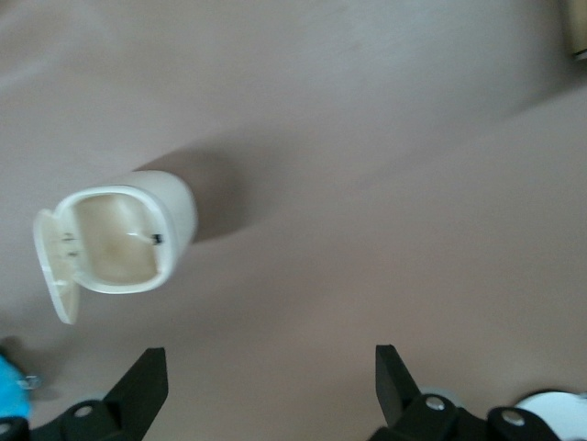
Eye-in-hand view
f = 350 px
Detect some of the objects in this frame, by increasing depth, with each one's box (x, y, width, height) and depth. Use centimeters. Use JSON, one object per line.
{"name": "white round lid", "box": [33, 209, 47, 115], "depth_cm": 38.6}
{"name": "white plastic container", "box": [34, 171, 163, 153], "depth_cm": 49.1}

